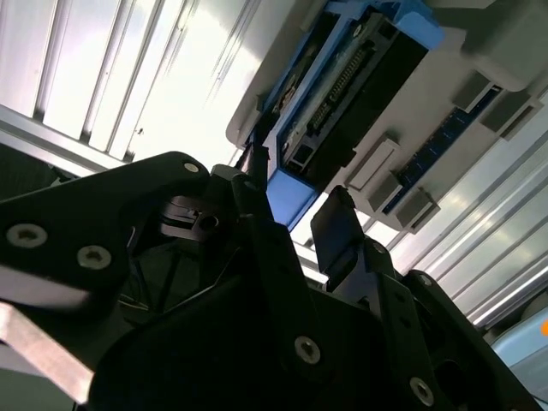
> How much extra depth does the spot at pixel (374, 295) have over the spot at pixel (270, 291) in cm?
2.1 cm.
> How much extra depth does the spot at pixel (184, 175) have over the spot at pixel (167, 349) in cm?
4.1 cm.
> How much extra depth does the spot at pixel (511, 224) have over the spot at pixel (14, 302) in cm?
29.5 cm.
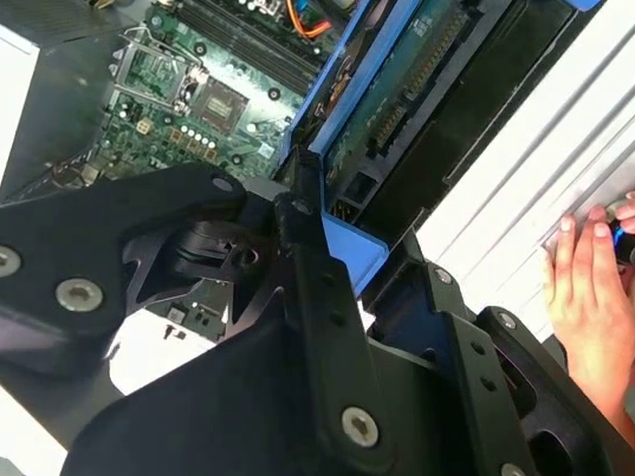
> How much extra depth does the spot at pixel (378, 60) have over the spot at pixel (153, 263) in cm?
3.6 cm.
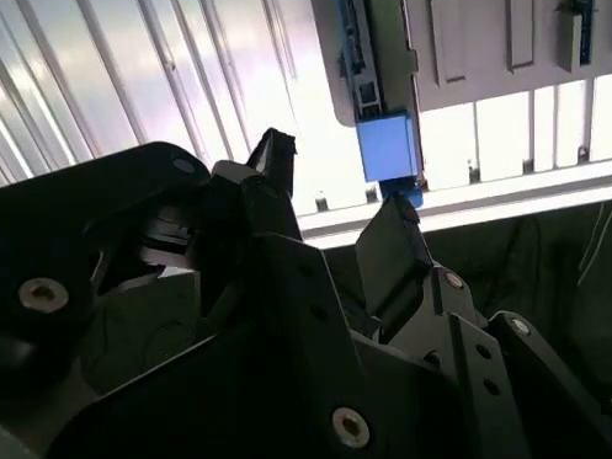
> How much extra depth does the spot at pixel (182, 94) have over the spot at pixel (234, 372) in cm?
26.7 cm.
